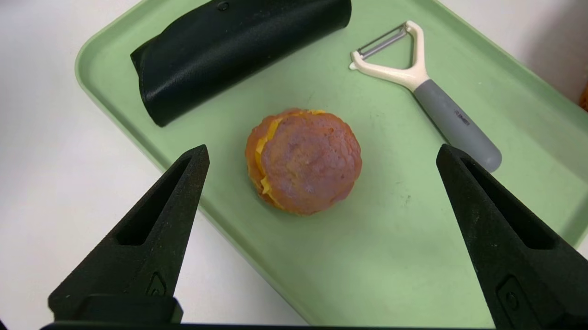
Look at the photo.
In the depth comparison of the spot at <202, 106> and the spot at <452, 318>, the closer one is the spot at <452, 318>.
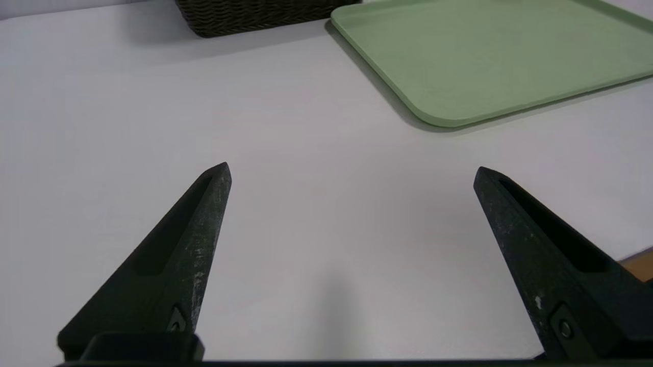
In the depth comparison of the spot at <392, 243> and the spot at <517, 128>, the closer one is the spot at <392, 243>.
